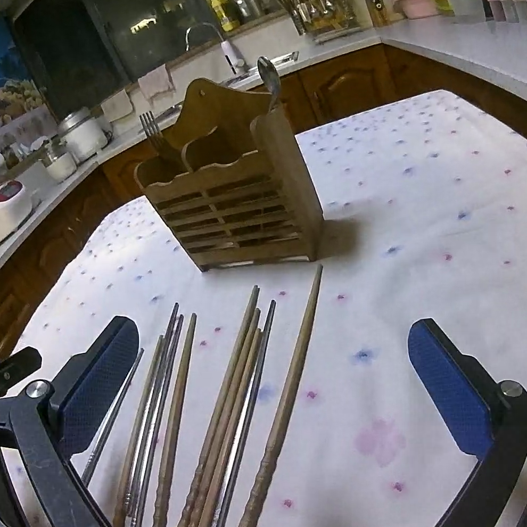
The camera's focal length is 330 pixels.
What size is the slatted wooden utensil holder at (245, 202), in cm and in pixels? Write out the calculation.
True size ≈ 18.5 cm
Opposite edges: (188, 88), (256, 262)
Size in pixels = √((256 − 188)² + (262 − 88)²) = 187 px
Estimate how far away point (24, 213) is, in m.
1.062
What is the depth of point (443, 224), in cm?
25.6
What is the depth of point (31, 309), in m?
0.919
